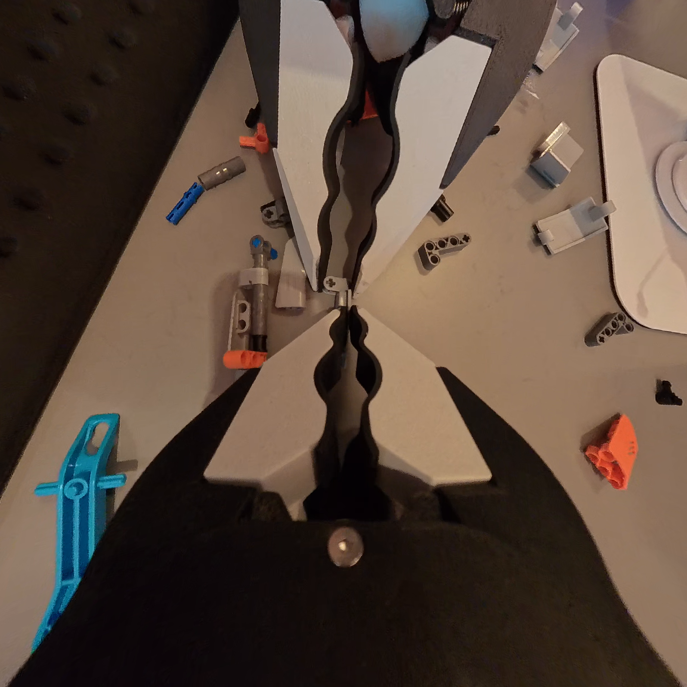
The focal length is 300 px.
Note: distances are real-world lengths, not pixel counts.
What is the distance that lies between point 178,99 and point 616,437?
296mm

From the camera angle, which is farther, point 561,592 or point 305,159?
point 305,159

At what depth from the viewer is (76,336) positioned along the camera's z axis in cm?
13.3

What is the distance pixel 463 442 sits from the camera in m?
0.07

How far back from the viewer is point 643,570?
17.1 cm

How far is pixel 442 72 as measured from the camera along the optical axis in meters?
0.09

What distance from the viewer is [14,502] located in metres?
0.12

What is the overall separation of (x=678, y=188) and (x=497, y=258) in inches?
6.39

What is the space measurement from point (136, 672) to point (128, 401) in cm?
12.0

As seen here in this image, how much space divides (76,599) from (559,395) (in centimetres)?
21.6

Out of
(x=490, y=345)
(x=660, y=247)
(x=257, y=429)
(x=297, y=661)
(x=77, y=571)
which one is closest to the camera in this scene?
(x=297, y=661)

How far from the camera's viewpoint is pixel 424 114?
10.0cm

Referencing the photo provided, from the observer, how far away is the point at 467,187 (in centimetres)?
19.0

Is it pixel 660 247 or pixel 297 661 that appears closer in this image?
pixel 297 661

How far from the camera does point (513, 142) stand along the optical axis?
0.20 metres

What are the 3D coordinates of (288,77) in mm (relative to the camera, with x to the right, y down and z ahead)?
(-18, -89, 100)

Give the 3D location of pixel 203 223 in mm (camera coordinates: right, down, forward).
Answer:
(-71, -61, 153)

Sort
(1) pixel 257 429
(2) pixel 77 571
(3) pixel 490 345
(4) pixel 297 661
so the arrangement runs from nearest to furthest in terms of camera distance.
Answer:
1. (4) pixel 297 661
2. (1) pixel 257 429
3. (2) pixel 77 571
4. (3) pixel 490 345

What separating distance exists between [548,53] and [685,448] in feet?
0.96

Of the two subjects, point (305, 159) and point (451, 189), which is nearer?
point (305, 159)

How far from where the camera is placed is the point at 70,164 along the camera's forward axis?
12.6cm

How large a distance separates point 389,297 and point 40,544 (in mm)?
184

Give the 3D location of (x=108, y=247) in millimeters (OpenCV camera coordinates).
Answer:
(-105, -43, 136)
